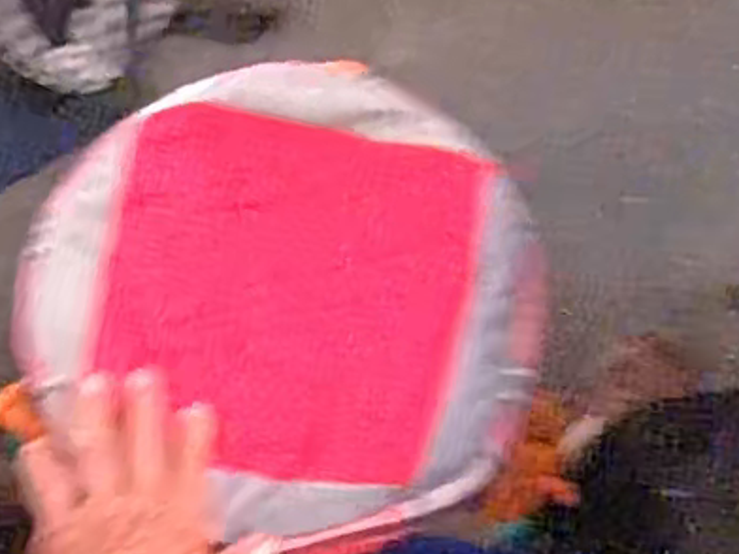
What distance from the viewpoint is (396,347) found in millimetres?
581

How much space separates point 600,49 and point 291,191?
0.482m

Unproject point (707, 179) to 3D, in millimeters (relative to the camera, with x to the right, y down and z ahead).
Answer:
(289, -83, 930)

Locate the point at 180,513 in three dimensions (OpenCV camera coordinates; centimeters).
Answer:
(-9.3, 11.6, 53.0)

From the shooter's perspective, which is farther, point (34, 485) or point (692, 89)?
point (692, 89)

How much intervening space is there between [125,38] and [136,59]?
0.020m

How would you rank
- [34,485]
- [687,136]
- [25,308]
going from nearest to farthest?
[34,485]
[25,308]
[687,136]

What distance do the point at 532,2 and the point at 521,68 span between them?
0.229 feet

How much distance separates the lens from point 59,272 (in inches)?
22.70

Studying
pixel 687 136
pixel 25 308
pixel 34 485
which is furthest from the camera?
pixel 687 136

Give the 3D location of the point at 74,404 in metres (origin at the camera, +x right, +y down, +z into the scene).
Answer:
(-0.154, 0.066, 0.557)

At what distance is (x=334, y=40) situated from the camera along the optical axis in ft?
3.160

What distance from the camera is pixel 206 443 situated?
1.836 feet

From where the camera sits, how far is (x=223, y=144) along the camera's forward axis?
1.966ft

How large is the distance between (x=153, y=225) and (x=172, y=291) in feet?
0.126

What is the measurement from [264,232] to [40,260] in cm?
12.3

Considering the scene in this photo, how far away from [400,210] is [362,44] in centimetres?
41.5

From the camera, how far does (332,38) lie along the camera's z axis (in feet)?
3.162

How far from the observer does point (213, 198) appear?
1.955ft

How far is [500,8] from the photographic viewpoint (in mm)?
1001

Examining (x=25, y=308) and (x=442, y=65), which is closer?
(x=25, y=308)

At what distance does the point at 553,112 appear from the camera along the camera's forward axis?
3.187ft
